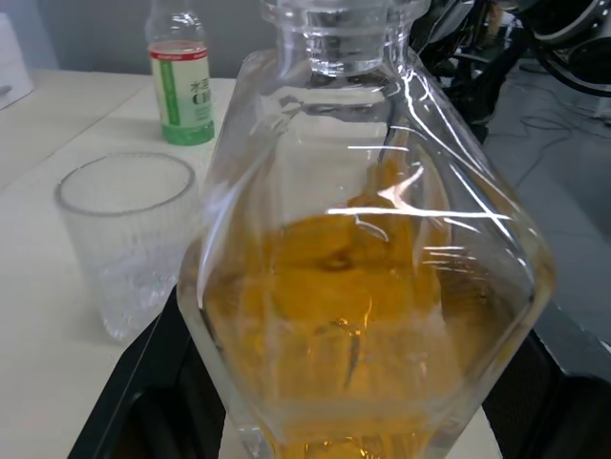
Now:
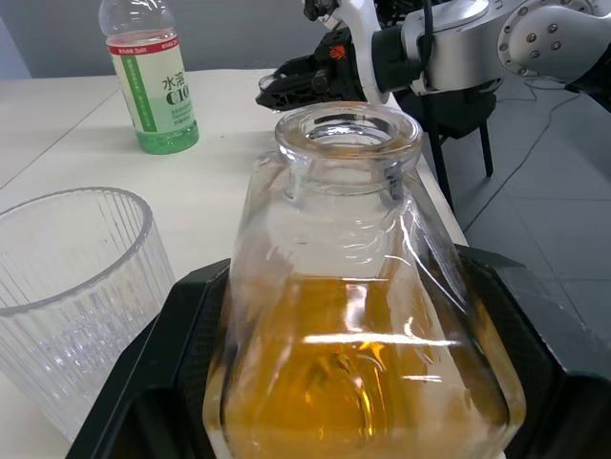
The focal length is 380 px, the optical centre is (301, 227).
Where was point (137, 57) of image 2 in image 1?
[173, 63]
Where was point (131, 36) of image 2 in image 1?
[168, 45]
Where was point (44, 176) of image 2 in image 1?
[81, 153]
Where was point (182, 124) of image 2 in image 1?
[202, 122]
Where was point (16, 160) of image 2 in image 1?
[57, 138]
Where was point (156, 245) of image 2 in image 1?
[195, 193]
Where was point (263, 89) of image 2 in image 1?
hidden
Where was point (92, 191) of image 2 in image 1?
[149, 156]
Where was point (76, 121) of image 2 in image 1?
[108, 111]
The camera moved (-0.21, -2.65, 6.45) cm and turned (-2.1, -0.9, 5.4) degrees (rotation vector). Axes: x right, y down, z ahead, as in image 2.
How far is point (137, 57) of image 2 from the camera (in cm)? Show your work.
Match in image 1: (173, 63)
Lens distortion: small
With the camera's turn undone = (173, 63) rotated by (2.1, 0.9, -5.4) degrees = (162, 60)
Parallax in x = 162 - 137 = 25 px
Pixels from centre = 162 - 301 = -139 px
Depth = (focal length * move right - pixels from centre * move ahead) / parallax = (380 * (-0.21) - (-139) * 6.45) / 25 = (-79.8 - (-896.55)) / 25 = 816.75 / 25 = 32.7 cm
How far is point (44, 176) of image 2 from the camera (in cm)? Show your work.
Match in image 1: (81, 153)
Lens distortion: small
With the camera's turn undone = (81, 153) rotated by (2.1, 0.9, -5.4) degrees = (81, 160)
Parallax in x = 81 - 44 = 37 px
Pixels from centre = 81 - 301 = -220 px
Depth = (focal length * move right - pixels from centre * move ahead) / parallax = (380 * (-0.21) - (-220) * 6.45) / 37 = (-79.8 - (-1419)) / 37 = 1339.2 / 37 = 36.2 cm
